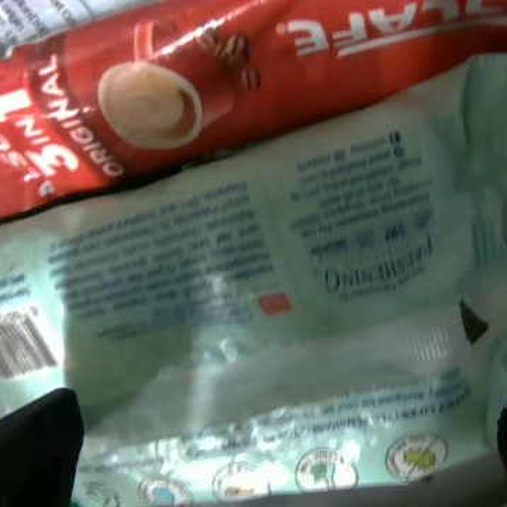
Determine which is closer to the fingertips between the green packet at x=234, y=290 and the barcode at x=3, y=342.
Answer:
green packet
